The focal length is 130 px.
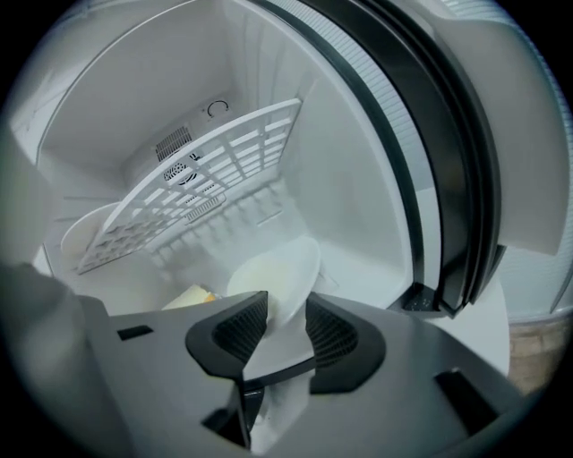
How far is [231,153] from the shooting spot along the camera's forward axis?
12.3 centimetres

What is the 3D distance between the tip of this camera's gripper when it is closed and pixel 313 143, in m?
0.135

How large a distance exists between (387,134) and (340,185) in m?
0.056

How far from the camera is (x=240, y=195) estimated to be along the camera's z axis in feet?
0.835

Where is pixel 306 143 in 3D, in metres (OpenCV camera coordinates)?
(0.021, -0.085, 0.123)

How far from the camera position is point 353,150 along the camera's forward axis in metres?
0.080

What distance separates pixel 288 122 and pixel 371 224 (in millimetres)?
122

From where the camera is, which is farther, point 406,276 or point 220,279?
point 220,279

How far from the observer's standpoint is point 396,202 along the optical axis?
7.3 centimetres

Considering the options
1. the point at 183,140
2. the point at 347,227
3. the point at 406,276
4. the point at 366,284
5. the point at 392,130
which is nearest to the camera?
the point at 392,130

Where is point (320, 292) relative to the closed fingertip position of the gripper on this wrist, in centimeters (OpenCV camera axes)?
(4.2, 1.3, 2.2)

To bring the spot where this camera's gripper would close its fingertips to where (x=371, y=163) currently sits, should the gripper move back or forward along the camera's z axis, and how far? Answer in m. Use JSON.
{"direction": "back", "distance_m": 0.034}

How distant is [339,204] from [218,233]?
232 millimetres

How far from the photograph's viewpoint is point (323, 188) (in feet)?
0.471

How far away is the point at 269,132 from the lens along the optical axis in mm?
119

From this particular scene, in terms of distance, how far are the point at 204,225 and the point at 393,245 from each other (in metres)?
0.297

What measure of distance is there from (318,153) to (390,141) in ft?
0.214

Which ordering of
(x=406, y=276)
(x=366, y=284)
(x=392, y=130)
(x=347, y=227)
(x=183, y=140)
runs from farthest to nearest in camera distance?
(x=183, y=140) → (x=347, y=227) → (x=366, y=284) → (x=406, y=276) → (x=392, y=130)

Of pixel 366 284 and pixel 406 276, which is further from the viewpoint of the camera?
pixel 366 284

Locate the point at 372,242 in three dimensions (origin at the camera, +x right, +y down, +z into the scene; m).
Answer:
(0.077, 0.014, 0.109)

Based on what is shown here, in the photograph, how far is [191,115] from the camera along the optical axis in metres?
0.209

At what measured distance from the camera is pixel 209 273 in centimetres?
26.0

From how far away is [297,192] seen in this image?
8.97 inches

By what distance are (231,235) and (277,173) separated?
0.154 m

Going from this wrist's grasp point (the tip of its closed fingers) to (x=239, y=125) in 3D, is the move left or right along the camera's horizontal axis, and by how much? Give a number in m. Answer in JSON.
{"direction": "left", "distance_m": 0.029}

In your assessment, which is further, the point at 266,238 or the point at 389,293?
the point at 266,238

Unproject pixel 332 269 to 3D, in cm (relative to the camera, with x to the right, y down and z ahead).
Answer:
(5.4, 4.9, 15.0)
